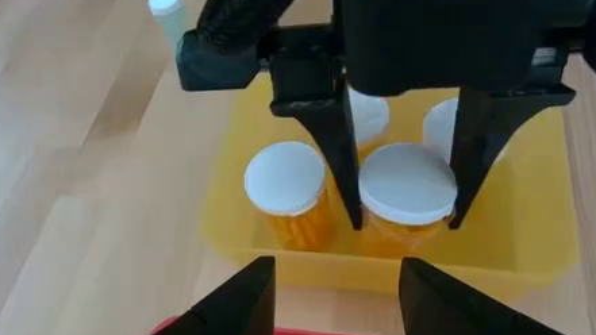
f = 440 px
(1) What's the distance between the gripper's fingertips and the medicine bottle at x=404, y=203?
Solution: 9.7 cm
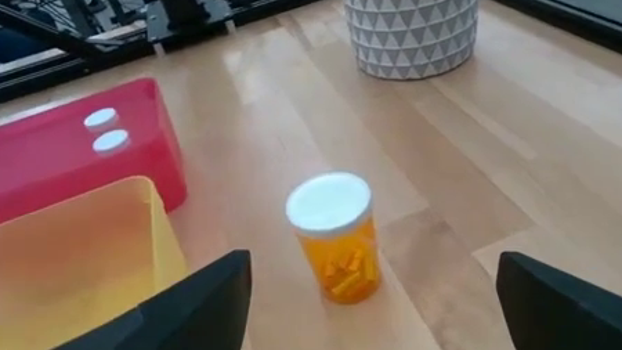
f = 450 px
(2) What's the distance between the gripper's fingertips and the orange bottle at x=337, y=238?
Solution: 11.5 cm
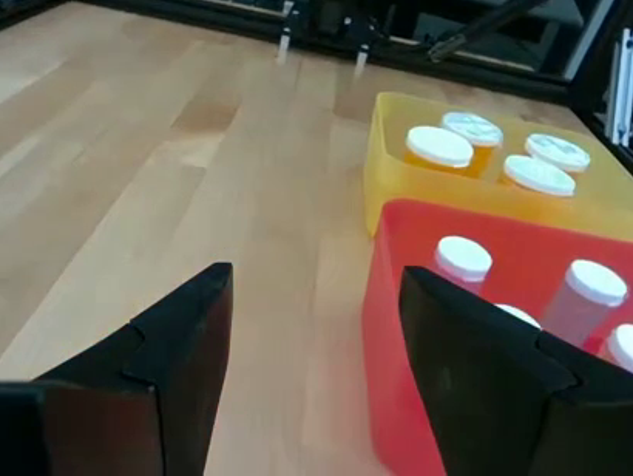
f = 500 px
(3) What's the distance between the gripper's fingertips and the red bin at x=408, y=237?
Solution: 18.1 cm
